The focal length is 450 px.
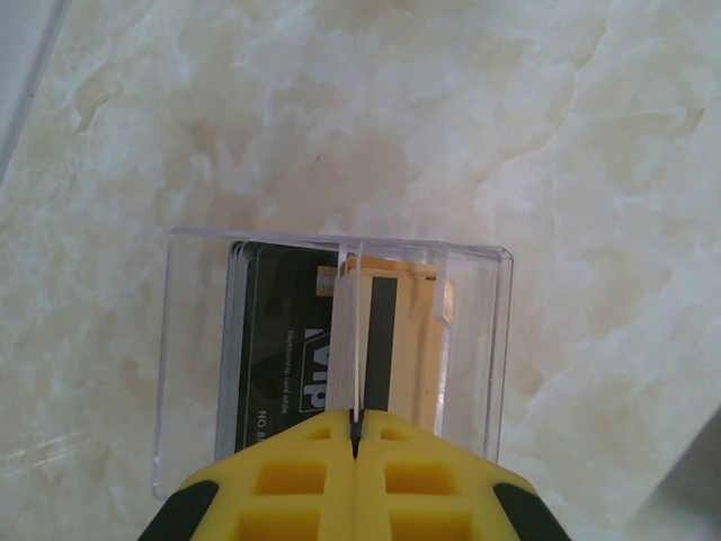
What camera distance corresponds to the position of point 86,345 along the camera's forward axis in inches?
10.90

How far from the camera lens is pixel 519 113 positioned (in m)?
0.18

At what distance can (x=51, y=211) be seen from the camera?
0.967ft

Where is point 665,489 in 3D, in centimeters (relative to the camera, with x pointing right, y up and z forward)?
(10.9, -7.5, 15.3)

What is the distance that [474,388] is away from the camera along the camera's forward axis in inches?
6.99

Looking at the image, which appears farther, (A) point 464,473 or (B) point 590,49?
(B) point 590,49

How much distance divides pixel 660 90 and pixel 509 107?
0.05m

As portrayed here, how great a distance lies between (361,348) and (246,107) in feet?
0.50

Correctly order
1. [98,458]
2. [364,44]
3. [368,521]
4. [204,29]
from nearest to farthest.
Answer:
1. [368,521]
2. [364,44]
3. [204,29]
4. [98,458]

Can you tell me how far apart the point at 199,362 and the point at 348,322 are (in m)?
0.13

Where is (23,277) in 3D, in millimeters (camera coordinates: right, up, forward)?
(-230, -2, 306)

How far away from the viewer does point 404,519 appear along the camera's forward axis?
5.9 centimetres

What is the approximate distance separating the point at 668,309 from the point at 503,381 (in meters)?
0.06

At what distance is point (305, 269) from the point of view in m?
0.15

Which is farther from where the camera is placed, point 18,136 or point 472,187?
point 18,136

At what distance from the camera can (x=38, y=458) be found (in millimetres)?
293

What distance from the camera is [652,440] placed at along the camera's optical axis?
155 millimetres
